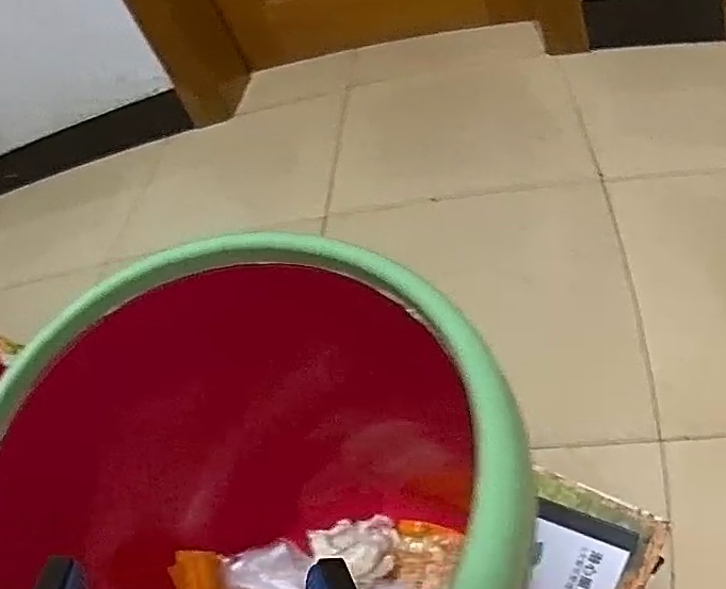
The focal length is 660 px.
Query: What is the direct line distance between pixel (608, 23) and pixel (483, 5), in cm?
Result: 34.2 centimeters
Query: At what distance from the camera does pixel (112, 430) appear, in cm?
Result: 30.7 centimeters
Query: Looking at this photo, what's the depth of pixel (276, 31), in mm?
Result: 1647 millimeters
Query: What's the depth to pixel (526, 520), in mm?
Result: 164 millimeters
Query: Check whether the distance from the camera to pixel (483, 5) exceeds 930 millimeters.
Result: yes
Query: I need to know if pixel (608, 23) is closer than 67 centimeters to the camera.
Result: no
